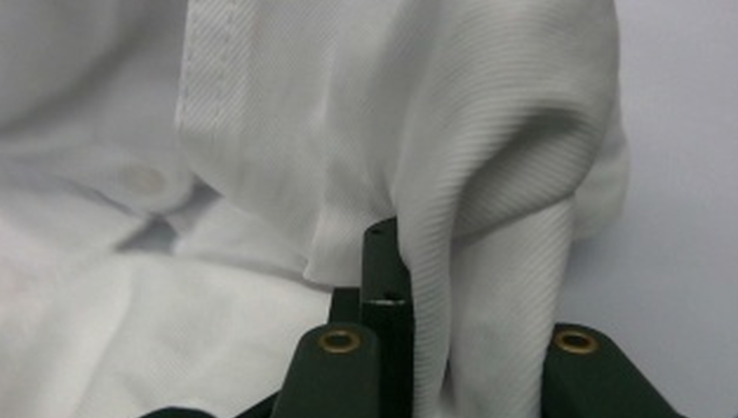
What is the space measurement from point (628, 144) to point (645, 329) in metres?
0.077

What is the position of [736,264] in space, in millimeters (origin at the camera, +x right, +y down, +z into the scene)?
(118, 18, 158)

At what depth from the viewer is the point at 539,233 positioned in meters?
0.078

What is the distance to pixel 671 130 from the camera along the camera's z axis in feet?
0.639

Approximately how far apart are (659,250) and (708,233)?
0.019 meters

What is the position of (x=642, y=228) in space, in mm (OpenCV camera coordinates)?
(92, 7, 167)

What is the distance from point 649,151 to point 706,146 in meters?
0.022

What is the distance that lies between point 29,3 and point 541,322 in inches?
4.56

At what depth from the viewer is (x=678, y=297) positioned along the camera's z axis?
15.2 cm

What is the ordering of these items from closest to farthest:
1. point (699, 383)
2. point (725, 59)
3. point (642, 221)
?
1. point (699, 383)
2. point (642, 221)
3. point (725, 59)

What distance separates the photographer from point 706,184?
7.02 inches

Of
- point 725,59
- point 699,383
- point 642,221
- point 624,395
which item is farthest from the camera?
point 725,59

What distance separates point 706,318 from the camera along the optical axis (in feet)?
0.483

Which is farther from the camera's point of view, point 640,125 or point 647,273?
point 640,125

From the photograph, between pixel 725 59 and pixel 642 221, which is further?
pixel 725 59

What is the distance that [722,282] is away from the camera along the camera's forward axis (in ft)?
0.506

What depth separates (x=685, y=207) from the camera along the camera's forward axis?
0.172 metres

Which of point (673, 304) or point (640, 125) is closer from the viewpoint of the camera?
point (673, 304)

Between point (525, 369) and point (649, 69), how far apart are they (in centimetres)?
19.2

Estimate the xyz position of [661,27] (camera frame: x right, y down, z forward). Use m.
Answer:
(0.136, -0.085, 0.235)

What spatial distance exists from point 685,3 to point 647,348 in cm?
19.0

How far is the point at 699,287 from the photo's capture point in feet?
0.503

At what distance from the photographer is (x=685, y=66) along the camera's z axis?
8.57 inches
